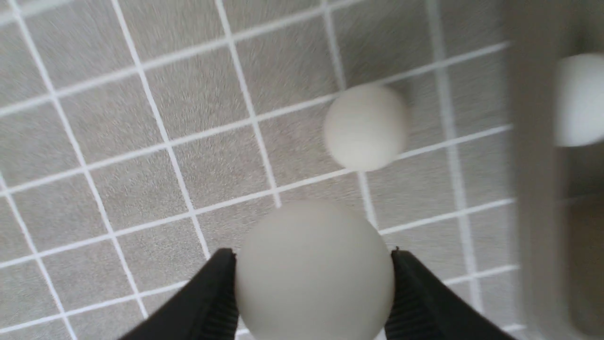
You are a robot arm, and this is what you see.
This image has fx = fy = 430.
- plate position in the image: no plate in this image
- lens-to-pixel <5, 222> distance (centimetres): 24.4
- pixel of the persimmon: no persimmon visible
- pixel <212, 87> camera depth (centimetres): 22.0
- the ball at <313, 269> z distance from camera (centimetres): 10.0
